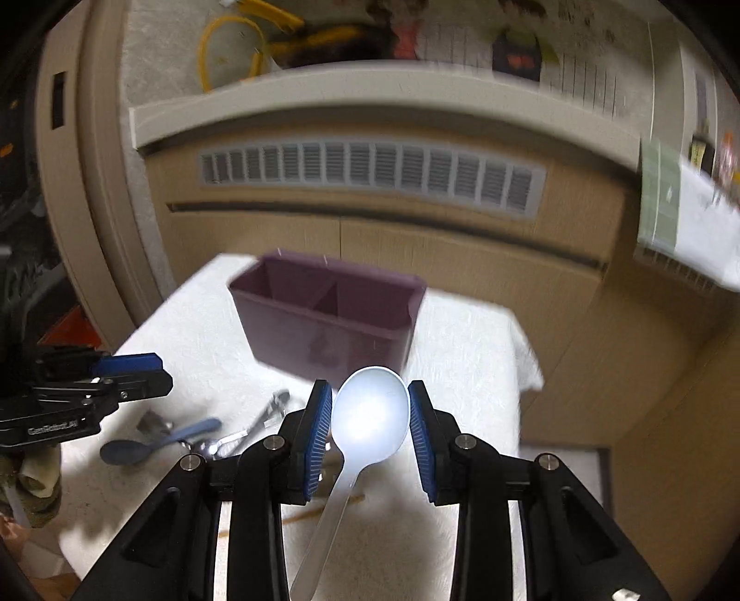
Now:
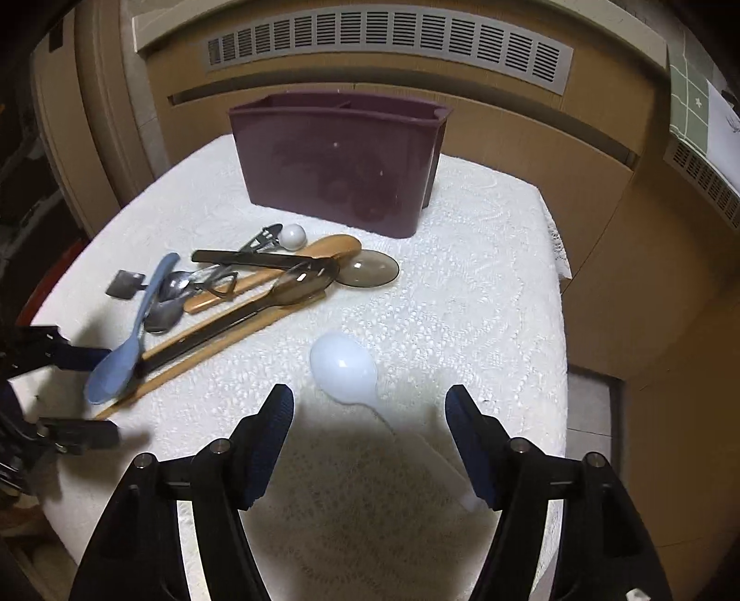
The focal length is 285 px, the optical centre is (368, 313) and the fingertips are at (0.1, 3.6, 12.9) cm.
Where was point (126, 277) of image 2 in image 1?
[156, 422]
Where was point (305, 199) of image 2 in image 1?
[303, 364]
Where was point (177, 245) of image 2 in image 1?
[194, 396]
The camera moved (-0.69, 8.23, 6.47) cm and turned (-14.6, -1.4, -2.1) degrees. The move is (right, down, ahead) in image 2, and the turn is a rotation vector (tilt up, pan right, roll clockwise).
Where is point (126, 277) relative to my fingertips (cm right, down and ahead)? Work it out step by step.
In image 1: (156, 422)
Lens distortion: too large to triangulate
Depth by eye ≈ 19.2 cm
Right of the camera ≈ -22.6 cm
Down from the camera ≈ -3.4 cm
From the fingertips = (right, down, depth) - fingertips = (-22.6, -3.4, 19.2) - (0.1, 3.6, 12.9) = (-22.7, -7.0, 6.3) cm
If I closed now, would that point be between the fingertips? no
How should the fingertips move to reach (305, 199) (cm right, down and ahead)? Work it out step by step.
In image 1: (303, 364)
Lens distortion: too large to triangulate
Depth by eye ≈ 23.2 cm
Right of the camera ≈ -5.5 cm
Down from the camera ≈ -10.1 cm
From the fingertips = (right, down, depth) - fingertips = (-5.5, -10.1, 23.2) - (0.1, 3.6, 12.9) = (-5.6, -13.7, 10.3) cm
If I closed now, would that point be between the fingertips? no
